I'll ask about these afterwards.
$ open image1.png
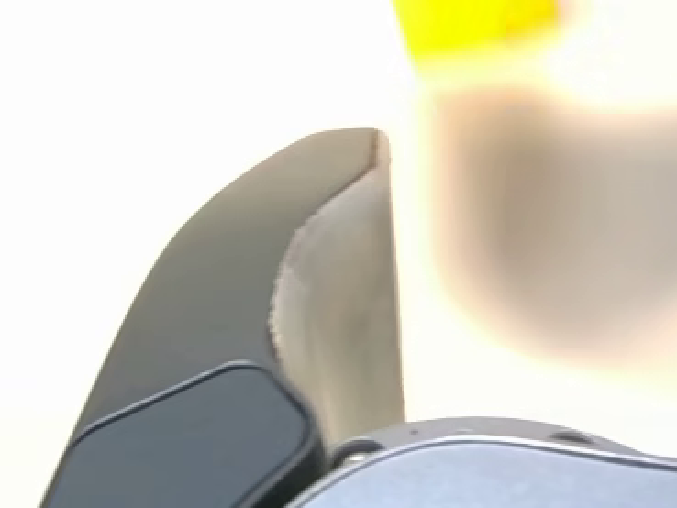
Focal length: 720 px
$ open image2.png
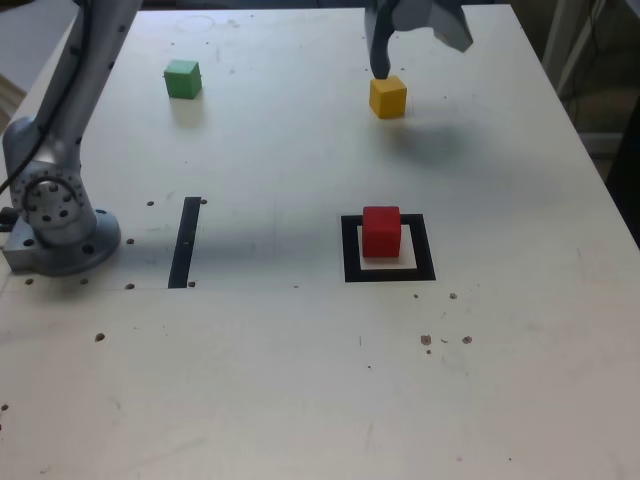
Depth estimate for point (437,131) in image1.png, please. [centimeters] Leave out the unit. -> 23.1
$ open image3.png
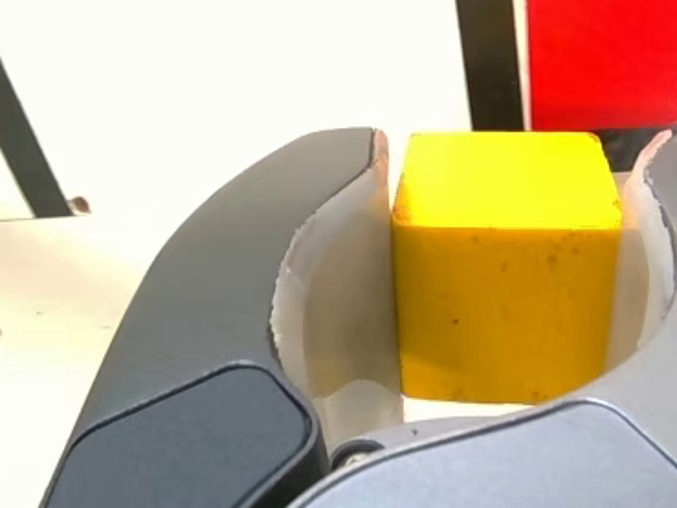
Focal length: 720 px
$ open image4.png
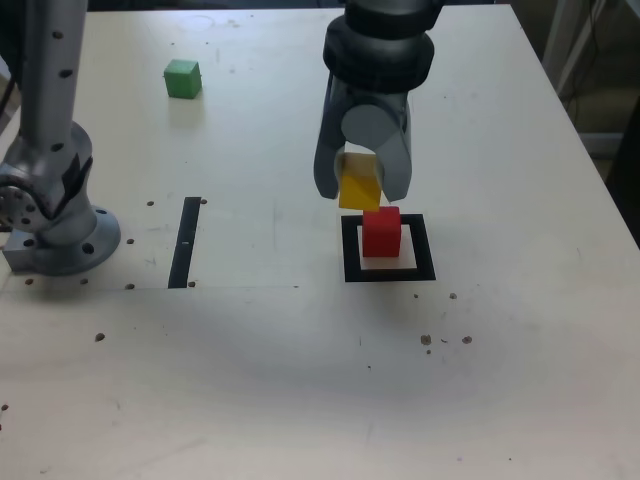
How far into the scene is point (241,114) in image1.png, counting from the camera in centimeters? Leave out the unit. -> 24.0
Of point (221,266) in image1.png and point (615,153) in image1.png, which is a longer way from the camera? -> point (615,153) in image1.png
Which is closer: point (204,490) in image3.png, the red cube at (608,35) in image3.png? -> point (204,490) in image3.png
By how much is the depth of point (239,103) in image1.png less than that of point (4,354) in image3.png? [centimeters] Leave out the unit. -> 13.0
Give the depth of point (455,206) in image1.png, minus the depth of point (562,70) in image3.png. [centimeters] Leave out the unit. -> 6.1
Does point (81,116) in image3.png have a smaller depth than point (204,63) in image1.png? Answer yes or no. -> No
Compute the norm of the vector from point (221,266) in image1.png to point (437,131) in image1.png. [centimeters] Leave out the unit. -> 15.4
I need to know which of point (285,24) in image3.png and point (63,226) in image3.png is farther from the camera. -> point (63,226) in image3.png
